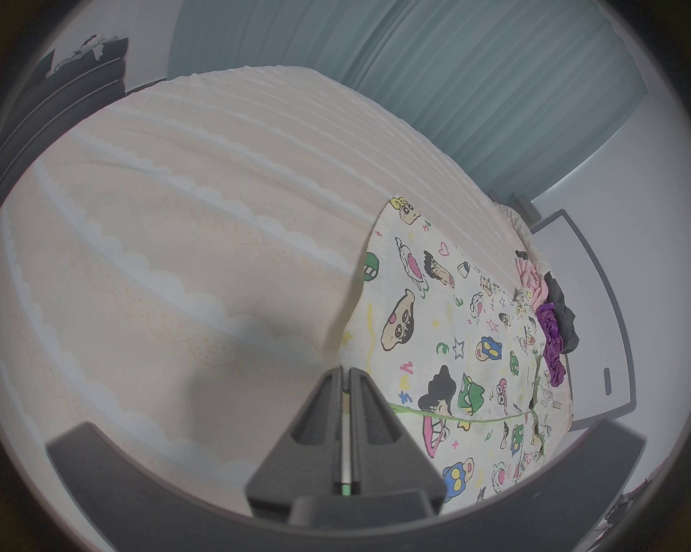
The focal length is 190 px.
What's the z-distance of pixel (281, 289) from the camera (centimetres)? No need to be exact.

Around 12 centimetres.

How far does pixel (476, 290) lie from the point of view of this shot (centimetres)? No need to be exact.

Around 25 centimetres.

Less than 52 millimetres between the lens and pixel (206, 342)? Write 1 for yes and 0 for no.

0

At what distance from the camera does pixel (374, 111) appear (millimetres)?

Around 564 millimetres.

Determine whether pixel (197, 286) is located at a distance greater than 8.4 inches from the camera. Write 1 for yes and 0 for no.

0

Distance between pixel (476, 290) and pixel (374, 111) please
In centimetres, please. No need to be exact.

Around 73 centimetres.

